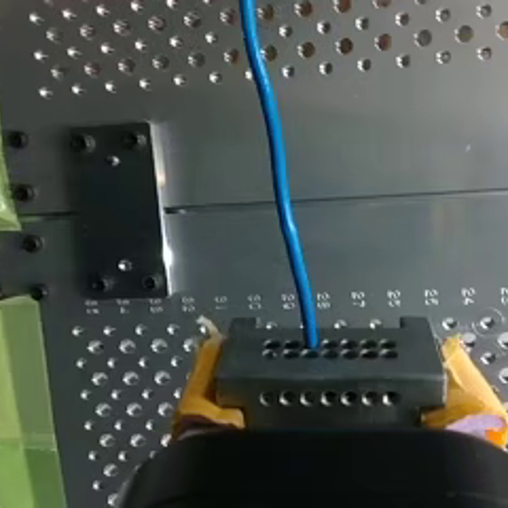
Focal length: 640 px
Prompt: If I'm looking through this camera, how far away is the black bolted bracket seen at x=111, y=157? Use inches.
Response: Around 14.0 inches.

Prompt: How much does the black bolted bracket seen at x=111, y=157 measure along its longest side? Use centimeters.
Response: Around 9.7 centimeters.

